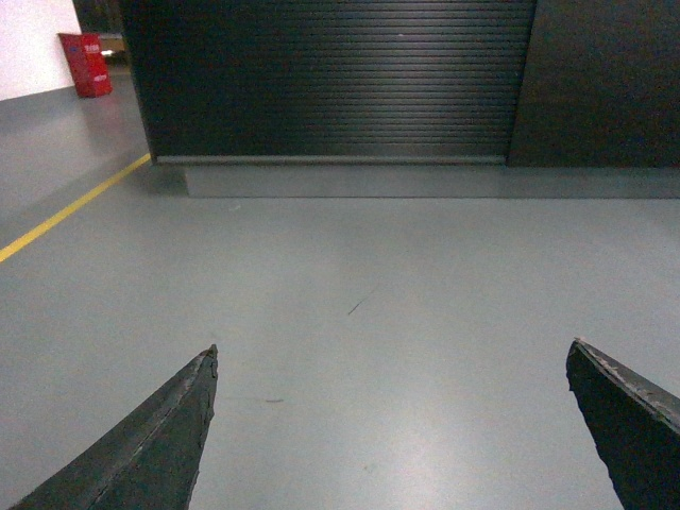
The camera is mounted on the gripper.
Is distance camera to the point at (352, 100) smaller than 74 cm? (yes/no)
No.
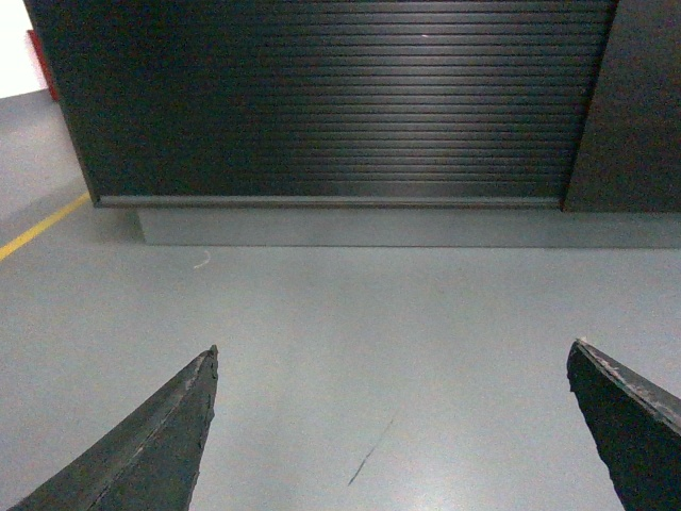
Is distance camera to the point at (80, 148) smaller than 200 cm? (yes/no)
Yes.
